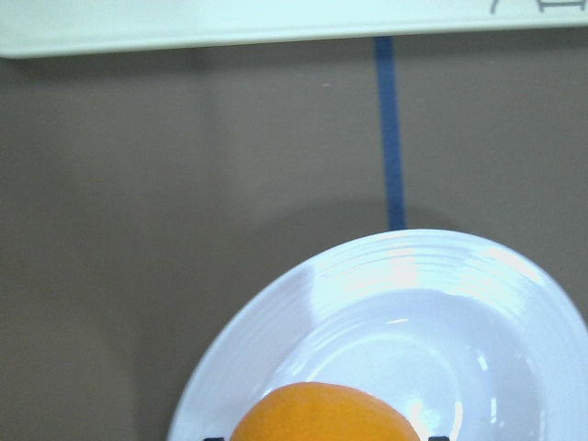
more distant: pixel (519, 193) or pixel (118, 108): pixel (519, 193)
true distance pixel (565, 165) to pixel (261, 48): 17.6 cm
sensor-to-pixel (261, 48) distance: 20.5 cm
line length pixel (469, 167) to pixel (519, 193): 3.3 cm
pixel (565, 165) depth: 23.5 cm
pixel (442, 416) observed depth: 23.4 cm
pixel (514, 195) depth from viewpoint: 23.1 cm
pixel (469, 167) depth (from camera): 22.6 cm
